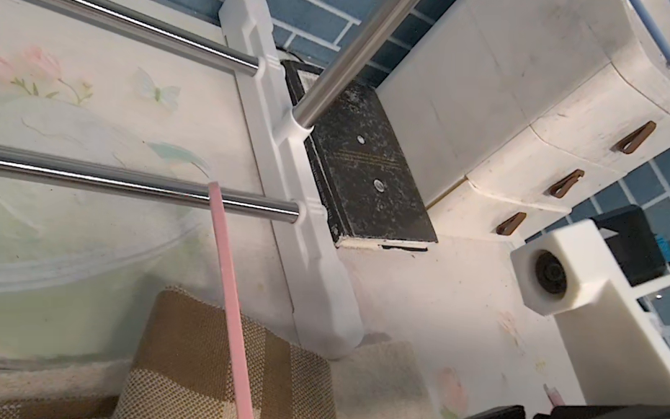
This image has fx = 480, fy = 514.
Operator: Where along the depth axis is the point at 235,229, counting from the camera? Use a full sentence.
Robot: The distance between the lens and the point at 235,229 is 40.6 cm.
Operator: The point at 365,241 is how far from the point at 235,229? Use a full sentence.
Robot: Measured point to point, the point at 235,229 and the point at 365,241 are 14.9 cm apart.
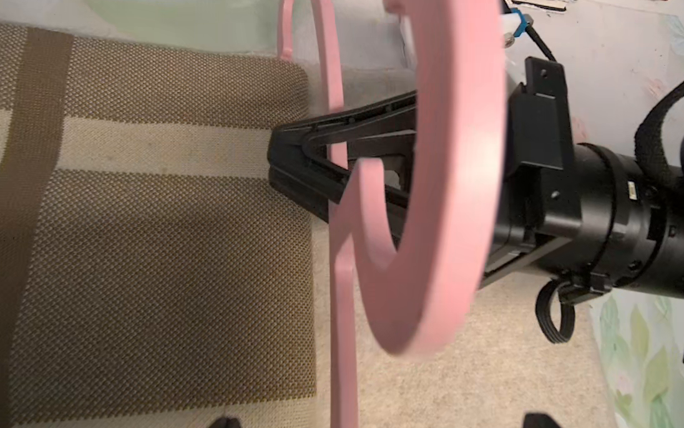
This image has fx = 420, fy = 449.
Operator: Where along the depth axis is the scarf @ 54,238, counting from the camera? Use a full sentence.
Robot: The distance between the lens and the scarf @ 54,238 is 22.2 cm.
Operator: The point at 648,28 is how far from the scarf @ 54,238? Use a full sentence.
Robot: Measured point to point, the scarf @ 54,238 and the point at 648,28 are 65.5 cm apart.
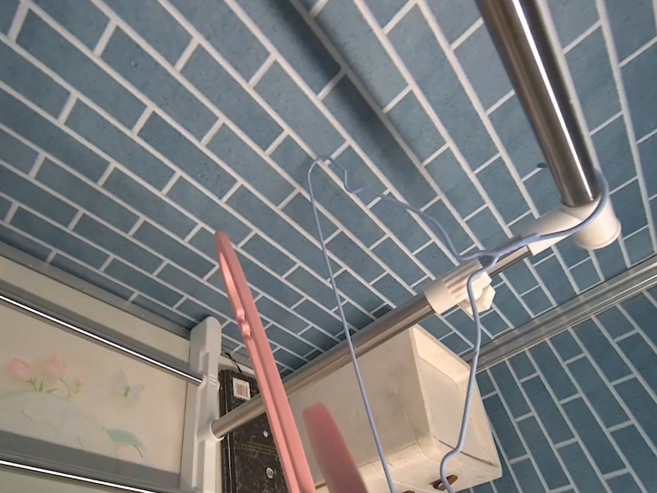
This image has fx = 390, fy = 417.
Operator: Where along the depth axis is the point at 396,201, counting from the camera? Use a full sentence.
Robot: The distance between the lens and the point at 396,201 is 55.1 cm.
Operator: The point at 503,175 is how far from the point at 646,27? Use a full sentence.
Robot: Measured point to point, the point at 646,27 and the point at 503,175 are 17.4 cm apart.
